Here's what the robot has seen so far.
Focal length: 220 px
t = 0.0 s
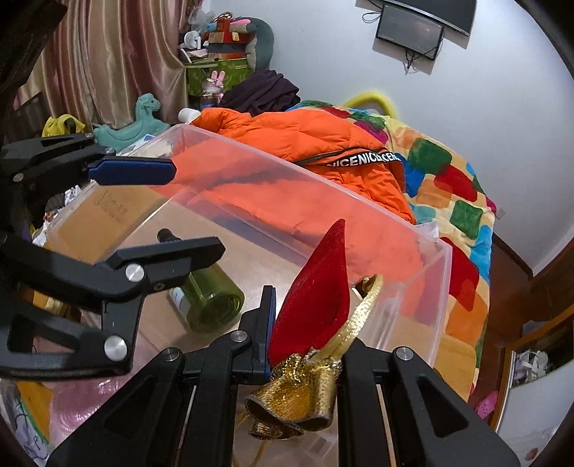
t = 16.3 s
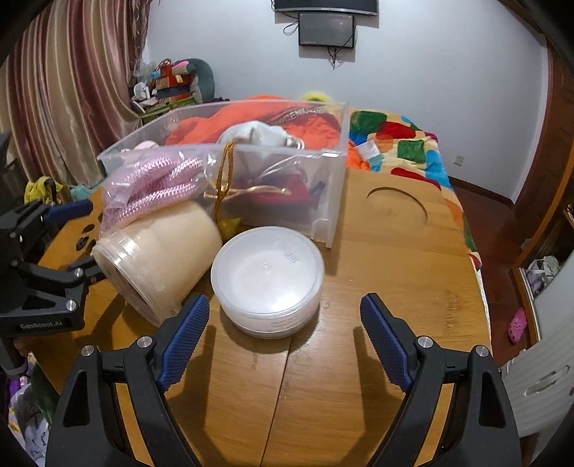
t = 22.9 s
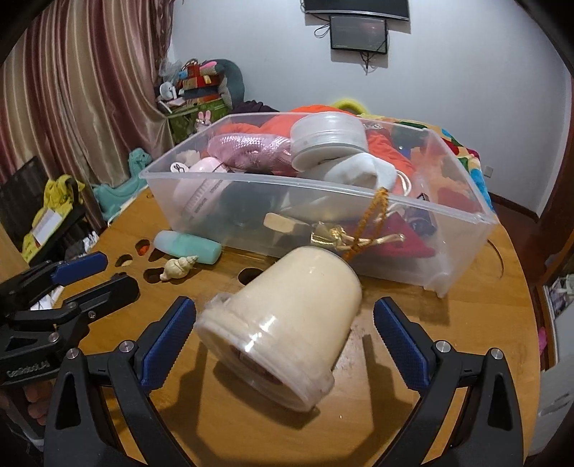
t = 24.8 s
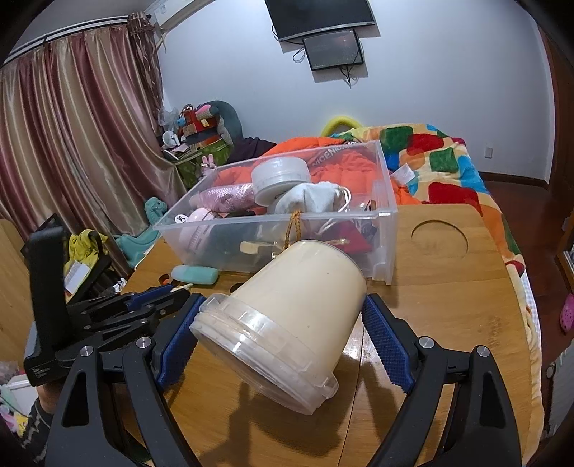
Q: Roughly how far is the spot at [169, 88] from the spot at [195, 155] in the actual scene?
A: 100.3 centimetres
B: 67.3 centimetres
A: A: 100.3 centimetres
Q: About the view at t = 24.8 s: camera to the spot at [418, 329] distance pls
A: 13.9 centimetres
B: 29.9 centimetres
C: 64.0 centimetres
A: A: 13.9 centimetres
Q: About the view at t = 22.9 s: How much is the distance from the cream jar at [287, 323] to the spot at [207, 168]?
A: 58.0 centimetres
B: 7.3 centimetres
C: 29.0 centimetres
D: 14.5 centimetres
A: D: 14.5 centimetres
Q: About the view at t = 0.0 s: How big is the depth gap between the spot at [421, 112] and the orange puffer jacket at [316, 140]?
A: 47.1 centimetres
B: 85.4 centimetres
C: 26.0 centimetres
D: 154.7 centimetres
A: B: 85.4 centimetres
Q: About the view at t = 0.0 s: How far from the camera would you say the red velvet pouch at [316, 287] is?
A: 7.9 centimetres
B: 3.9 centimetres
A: A: 7.9 centimetres
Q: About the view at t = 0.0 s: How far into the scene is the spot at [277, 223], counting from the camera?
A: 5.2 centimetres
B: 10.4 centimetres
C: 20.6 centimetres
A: C: 20.6 centimetres
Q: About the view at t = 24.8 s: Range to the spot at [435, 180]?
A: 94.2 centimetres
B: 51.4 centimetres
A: B: 51.4 centimetres
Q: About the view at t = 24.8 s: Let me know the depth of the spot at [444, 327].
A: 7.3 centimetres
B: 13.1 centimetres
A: B: 13.1 centimetres
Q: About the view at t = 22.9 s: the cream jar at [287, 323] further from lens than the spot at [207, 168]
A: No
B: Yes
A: A: No
